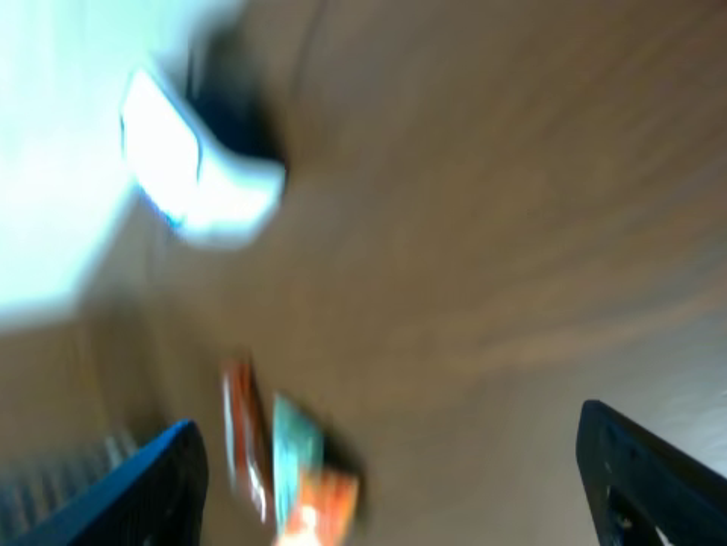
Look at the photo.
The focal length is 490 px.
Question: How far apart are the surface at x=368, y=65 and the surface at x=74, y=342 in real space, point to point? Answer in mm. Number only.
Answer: 985

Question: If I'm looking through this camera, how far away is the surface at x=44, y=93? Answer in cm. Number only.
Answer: 43.1

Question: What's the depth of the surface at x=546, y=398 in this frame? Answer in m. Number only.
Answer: 0.260

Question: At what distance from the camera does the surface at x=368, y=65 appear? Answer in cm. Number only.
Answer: 31.3

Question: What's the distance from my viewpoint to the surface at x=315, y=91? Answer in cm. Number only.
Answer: 35.6

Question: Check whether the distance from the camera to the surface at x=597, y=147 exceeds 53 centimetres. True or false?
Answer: False

